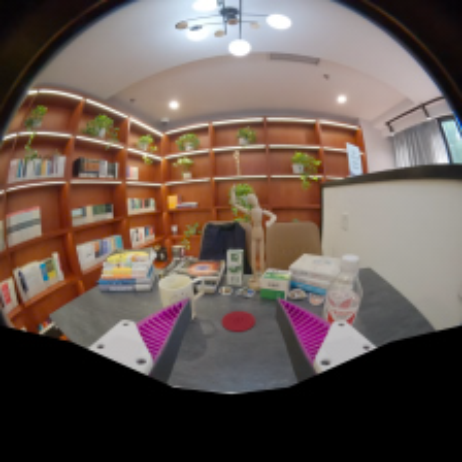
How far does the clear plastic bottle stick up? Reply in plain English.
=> As it sits, the clear plastic bottle is 22.1cm tall.
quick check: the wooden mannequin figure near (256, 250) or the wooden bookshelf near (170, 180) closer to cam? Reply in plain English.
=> Between the wooden bookshelf near (170, 180) and the wooden mannequin figure near (256, 250), the nearer to the camera turns out to be the wooden mannequin figure.
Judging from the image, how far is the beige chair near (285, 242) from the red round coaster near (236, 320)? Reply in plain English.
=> The beige chair near (285, 242) and the red round coaster near (236, 320) sit about 82.2cm from each other.
